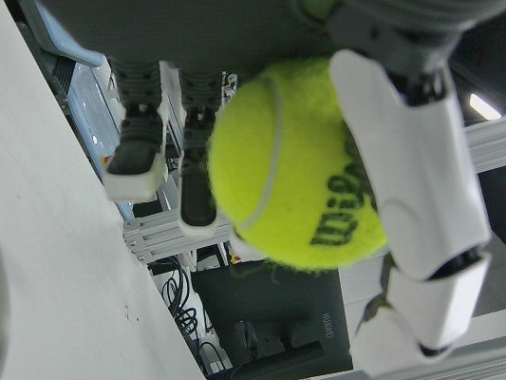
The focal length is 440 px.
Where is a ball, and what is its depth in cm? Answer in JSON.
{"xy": [292, 176], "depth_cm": 10.3}
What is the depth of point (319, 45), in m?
0.095
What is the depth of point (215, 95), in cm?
16.3
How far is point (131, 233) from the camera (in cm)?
61.3
